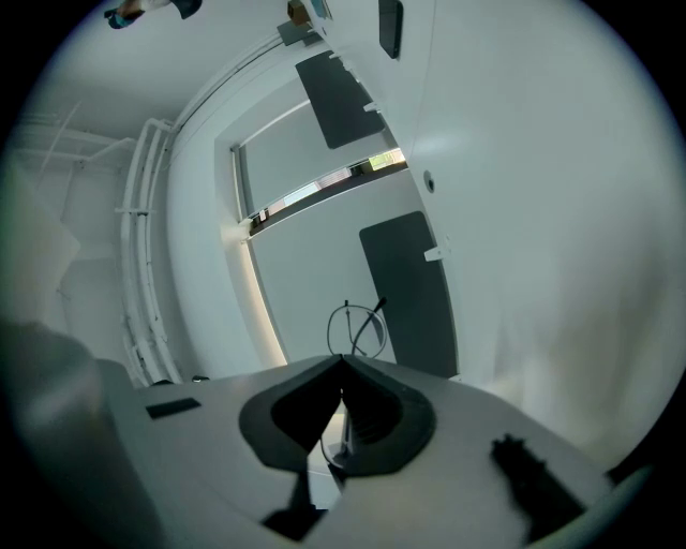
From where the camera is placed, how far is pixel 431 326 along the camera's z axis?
0.513 metres

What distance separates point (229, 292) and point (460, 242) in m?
1.053

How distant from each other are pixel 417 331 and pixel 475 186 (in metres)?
0.477

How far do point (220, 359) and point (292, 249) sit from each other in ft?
3.342

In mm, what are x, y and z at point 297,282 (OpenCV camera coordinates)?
(-255, 43, 843)

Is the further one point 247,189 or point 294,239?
point 247,189

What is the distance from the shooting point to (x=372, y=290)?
74.1 cm

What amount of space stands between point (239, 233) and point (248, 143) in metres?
0.738

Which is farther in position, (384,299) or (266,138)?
(266,138)

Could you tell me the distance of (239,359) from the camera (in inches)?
33.87

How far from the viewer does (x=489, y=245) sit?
0.732ft

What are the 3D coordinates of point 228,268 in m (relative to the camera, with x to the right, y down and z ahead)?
(-0.649, -0.033, 0.788)

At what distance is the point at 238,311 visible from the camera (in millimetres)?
795

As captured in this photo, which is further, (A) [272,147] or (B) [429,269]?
(A) [272,147]

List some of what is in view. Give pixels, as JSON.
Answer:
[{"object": "glasses", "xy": [359, 328]}]

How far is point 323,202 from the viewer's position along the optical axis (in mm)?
762

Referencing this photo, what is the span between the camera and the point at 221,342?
2.967 ft

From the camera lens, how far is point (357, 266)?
74.9cm
